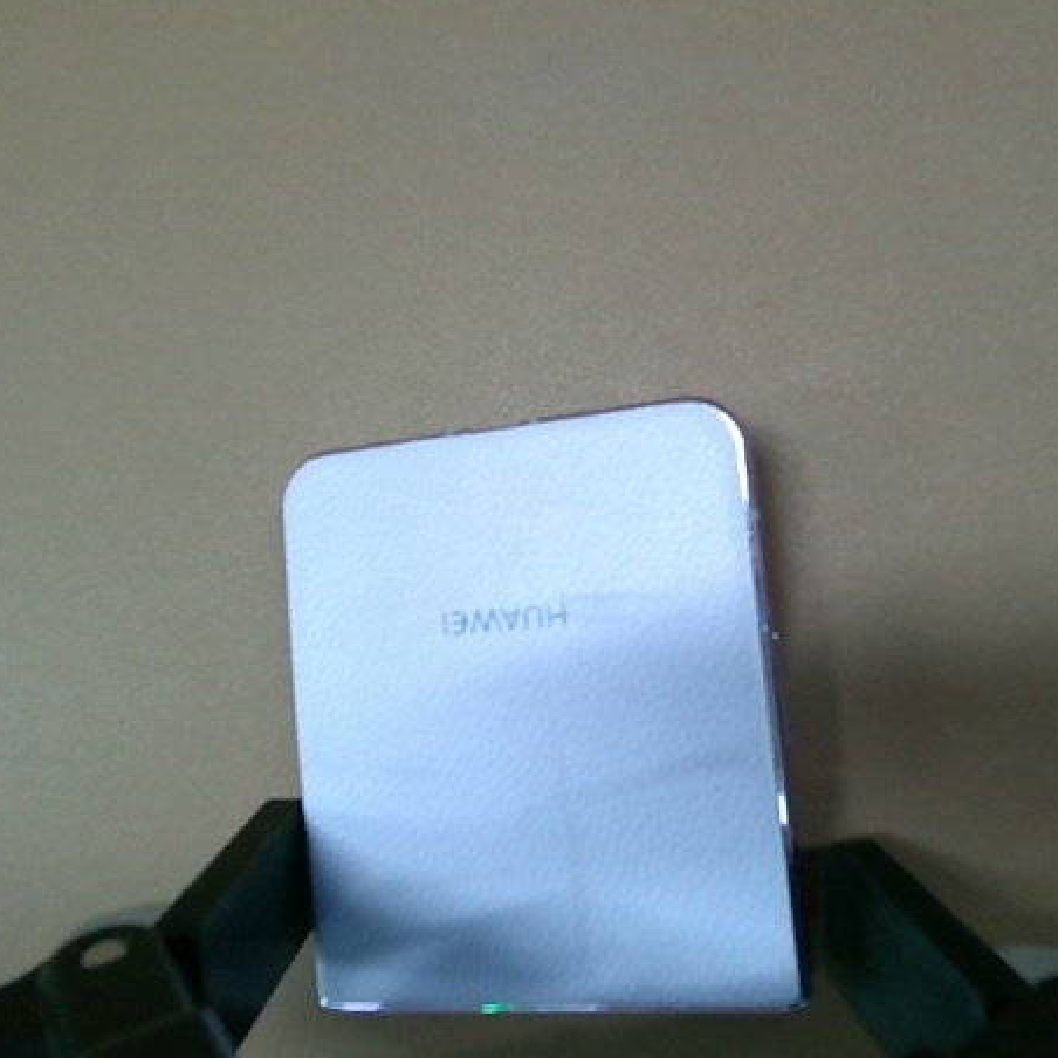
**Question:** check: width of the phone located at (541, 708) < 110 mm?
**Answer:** Yes.

